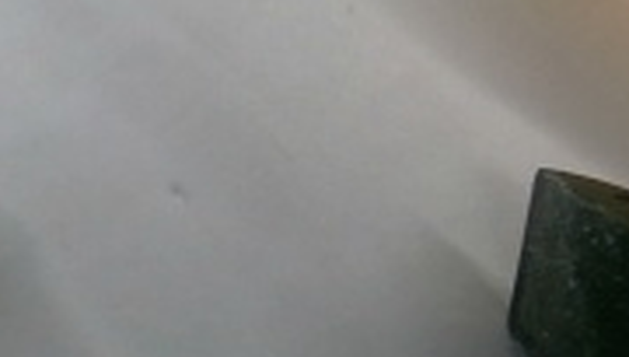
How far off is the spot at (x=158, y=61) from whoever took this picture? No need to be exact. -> Depth: 5 in.
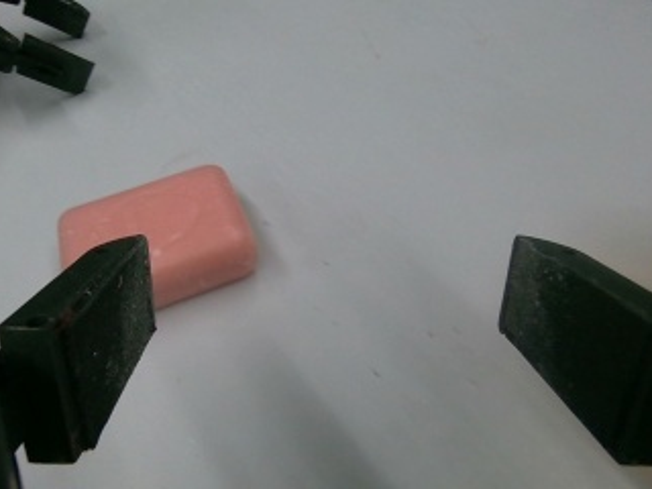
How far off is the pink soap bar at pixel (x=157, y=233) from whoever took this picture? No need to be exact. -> Depth: 7 in.
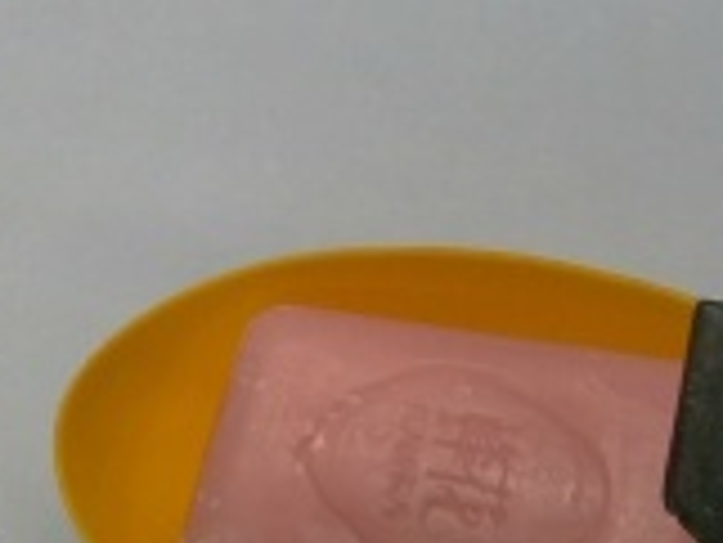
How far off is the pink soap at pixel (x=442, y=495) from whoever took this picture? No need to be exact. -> Depth: 6 in.
